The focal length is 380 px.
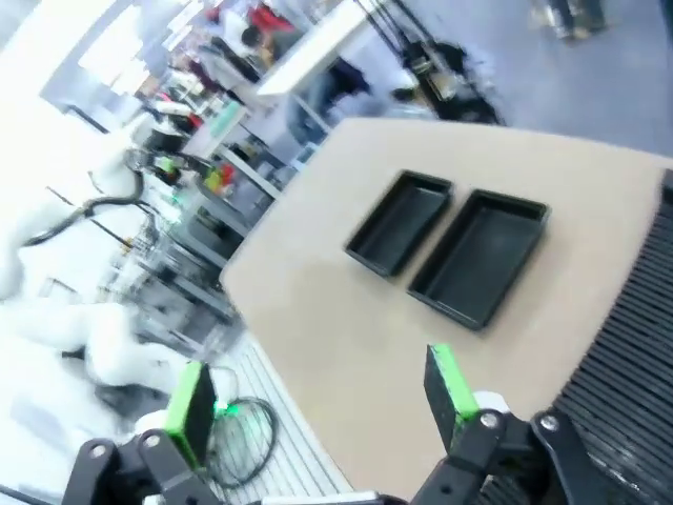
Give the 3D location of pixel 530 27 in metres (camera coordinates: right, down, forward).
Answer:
(1.444, -1.744, 2.219)

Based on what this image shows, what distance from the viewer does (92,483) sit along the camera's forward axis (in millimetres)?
67

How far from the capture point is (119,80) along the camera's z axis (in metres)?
5.348

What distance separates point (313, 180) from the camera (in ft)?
3.189

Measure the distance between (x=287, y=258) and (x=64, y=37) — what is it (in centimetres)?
378.8

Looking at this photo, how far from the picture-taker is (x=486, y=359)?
1.383 ft

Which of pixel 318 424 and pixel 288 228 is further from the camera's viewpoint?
pixel 288 228

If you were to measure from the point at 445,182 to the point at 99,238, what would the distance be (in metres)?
2.523

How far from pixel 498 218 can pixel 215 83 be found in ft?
16.720

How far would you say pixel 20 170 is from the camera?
9.188ft

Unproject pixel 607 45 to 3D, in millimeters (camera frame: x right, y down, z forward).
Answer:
(1632, -1302, 1619)

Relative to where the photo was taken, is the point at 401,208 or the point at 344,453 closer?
the point at 344,453

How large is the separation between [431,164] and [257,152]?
275.1 cm

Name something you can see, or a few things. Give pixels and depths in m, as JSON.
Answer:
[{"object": "trays", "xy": [478, 257], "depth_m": 0.507}]

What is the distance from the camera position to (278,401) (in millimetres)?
826

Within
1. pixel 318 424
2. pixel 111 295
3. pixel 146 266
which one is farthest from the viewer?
pixel 146 266

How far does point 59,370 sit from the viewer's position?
2.789 meters

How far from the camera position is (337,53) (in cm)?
177.8
